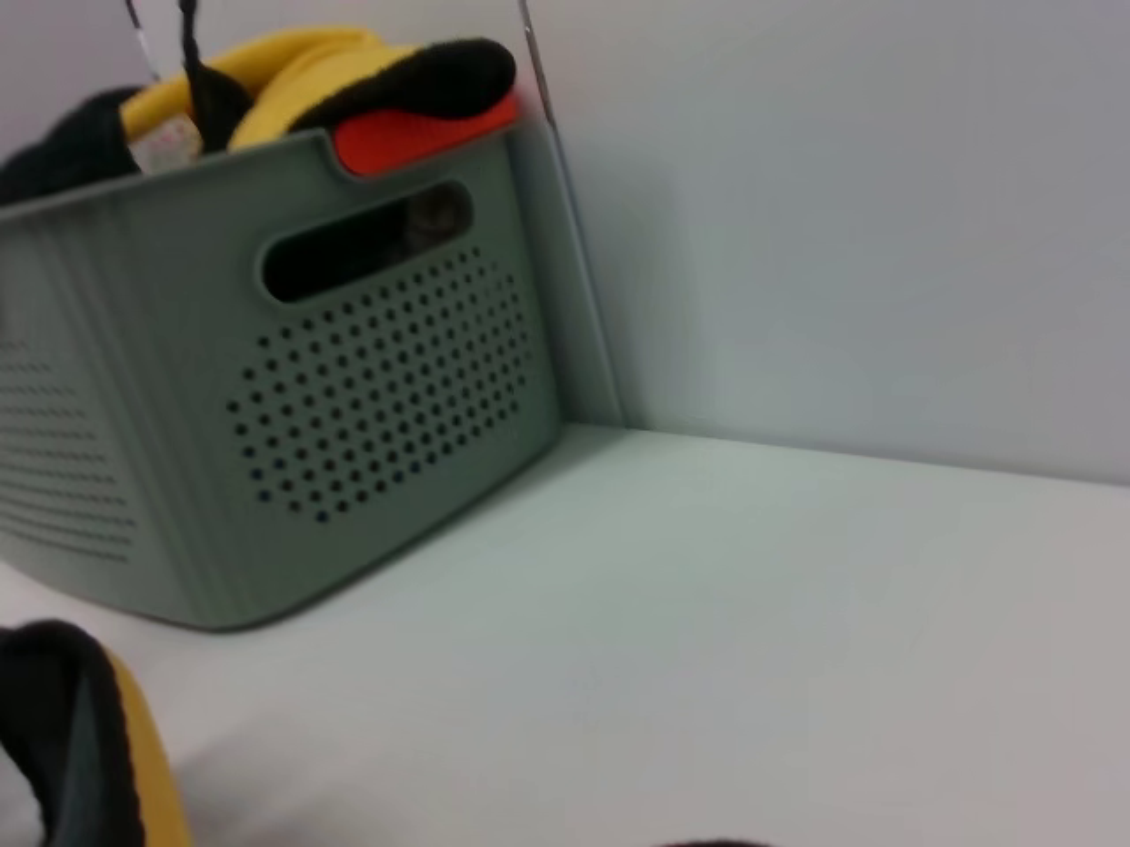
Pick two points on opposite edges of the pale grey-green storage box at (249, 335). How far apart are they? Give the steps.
True span ≈ 19.7 cm
Endpoints: (214, 157), (303, 602)
Span in the image = √((303 − 214)² + (602 − 157)²) = 454 px
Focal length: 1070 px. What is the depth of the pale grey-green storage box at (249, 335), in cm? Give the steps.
Distance = focal length × true span / span in the image = 1070 × 19.7 / 454 = 46.4 cm
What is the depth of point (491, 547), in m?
0.505
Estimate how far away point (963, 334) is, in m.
0.450
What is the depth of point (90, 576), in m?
0.516
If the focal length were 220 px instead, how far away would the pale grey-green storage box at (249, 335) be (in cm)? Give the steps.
Distance = focal length × true span / span in the image = 220 × 19.7 / 454 = 9.5 cm
